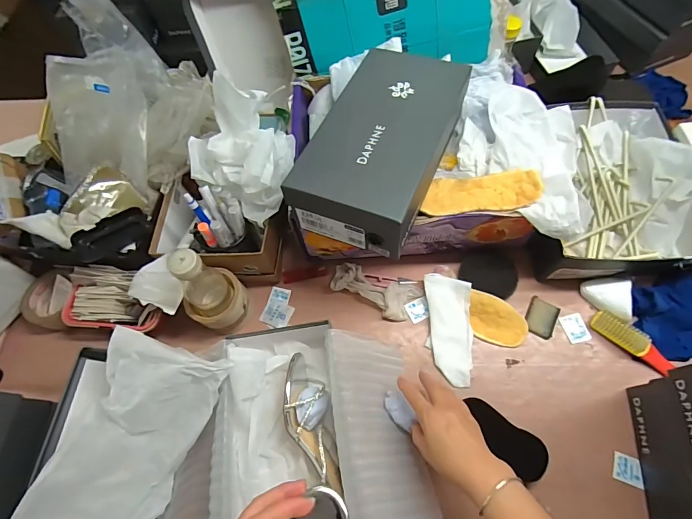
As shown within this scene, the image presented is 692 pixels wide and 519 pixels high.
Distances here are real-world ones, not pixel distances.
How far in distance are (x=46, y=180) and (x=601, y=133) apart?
3.097ft

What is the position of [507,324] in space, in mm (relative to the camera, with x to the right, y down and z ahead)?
(255, 102, 590)

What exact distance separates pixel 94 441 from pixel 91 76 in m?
0.502

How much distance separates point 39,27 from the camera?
1463 mm

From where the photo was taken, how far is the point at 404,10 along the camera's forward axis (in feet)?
1.975

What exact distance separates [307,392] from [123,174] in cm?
45.3

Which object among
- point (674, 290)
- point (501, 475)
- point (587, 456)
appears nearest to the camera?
point (501, 475)

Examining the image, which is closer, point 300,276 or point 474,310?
point 474,310

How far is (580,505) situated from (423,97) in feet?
1.930

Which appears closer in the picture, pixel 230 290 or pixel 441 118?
pixel 441 118

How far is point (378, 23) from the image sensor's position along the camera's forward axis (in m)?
0.612

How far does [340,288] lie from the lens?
2.091 feet

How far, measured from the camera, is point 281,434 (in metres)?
0.523

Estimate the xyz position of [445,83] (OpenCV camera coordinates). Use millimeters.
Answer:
(141, -250, 530)

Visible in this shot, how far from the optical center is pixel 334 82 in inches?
25.39

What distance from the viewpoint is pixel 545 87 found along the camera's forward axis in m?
0.773

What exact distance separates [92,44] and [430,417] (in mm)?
793

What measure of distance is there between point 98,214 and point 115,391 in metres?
0.287

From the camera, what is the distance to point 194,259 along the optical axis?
1.609 ft

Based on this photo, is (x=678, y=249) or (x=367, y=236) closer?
(x=367, y=236)

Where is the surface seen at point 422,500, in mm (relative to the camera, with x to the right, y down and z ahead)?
(98, 306, 476)

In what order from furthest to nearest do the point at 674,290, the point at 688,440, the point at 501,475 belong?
the point at 674,290 > the point at 688,440 > the point at 501,475

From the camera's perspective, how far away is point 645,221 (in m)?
0.619
